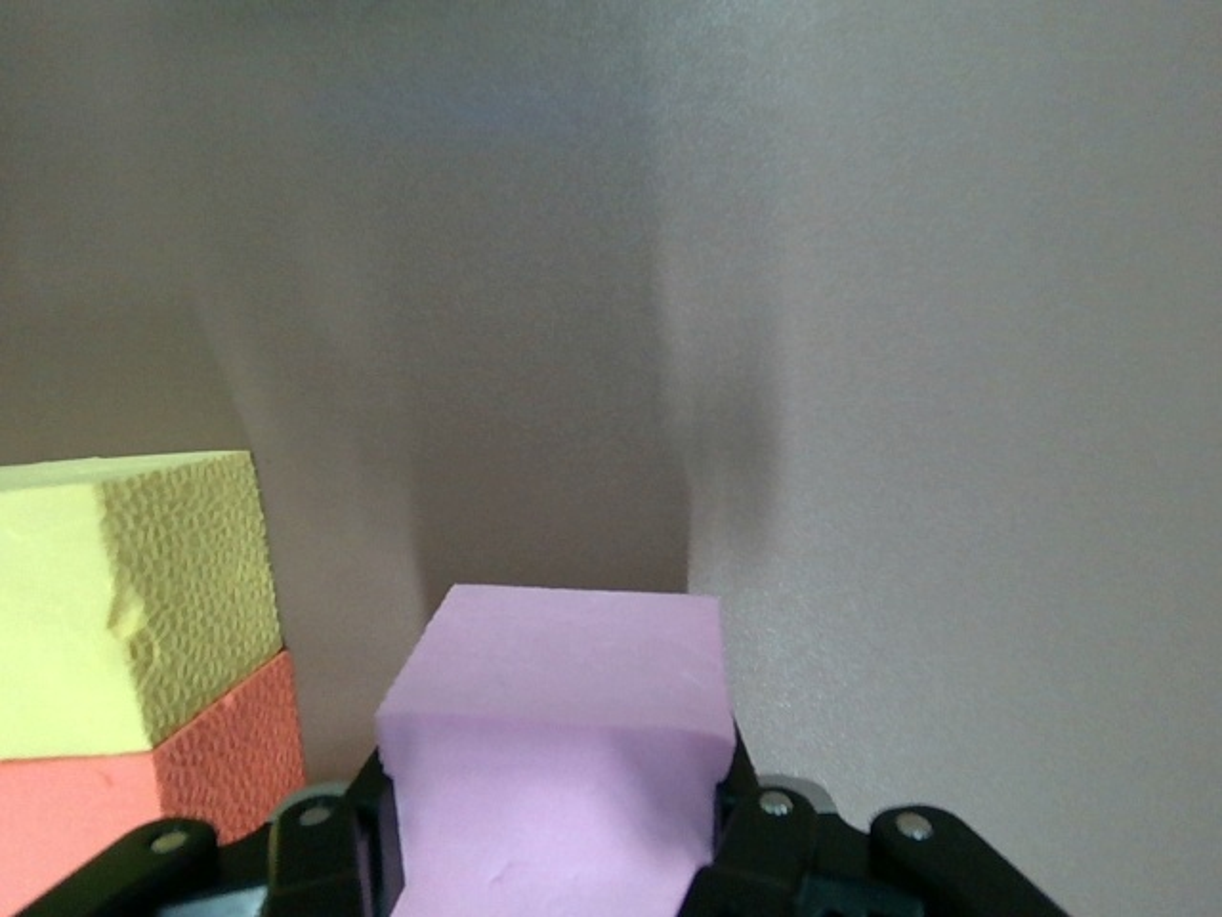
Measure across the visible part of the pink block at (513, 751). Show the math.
Physical span: about 5.8 cm
Edges: (382, 751), (732, 751)
Span in the image = 732 - 382 = 350 px
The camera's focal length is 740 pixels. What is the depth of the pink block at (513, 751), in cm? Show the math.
Depth = focal length * physical span / span in the image = 740 * 5.8 / 350 = 12.3 cm
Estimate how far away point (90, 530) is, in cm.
14.8
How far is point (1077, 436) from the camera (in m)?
0.192
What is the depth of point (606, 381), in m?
0.197
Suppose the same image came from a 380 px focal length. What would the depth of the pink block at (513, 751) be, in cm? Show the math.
Depth = focal length * physical span / span in the image = 380 * 5.8 / 350 = 6.3 cm
